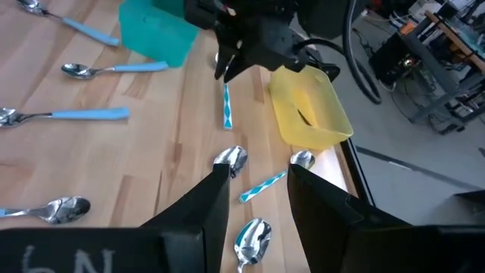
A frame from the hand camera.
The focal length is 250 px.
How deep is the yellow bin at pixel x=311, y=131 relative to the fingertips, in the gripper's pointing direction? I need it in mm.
305 mm.

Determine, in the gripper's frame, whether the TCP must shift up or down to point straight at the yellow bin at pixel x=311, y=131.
Down.

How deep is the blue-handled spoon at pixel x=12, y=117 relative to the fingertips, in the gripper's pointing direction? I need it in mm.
173 mm.

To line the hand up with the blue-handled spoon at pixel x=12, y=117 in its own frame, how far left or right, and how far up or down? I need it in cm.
27.2 cm to the left / 2.4 cm down.

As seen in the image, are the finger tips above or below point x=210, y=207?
Above.

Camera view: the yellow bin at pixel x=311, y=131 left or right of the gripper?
Right.

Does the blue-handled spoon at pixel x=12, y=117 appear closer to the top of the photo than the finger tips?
Yes.

